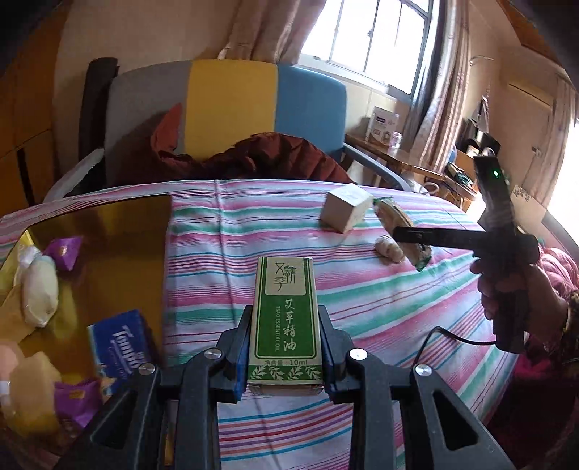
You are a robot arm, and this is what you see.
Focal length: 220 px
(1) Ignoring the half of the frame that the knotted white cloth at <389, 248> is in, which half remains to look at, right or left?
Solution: Left.
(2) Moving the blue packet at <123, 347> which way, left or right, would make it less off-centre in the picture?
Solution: Right.
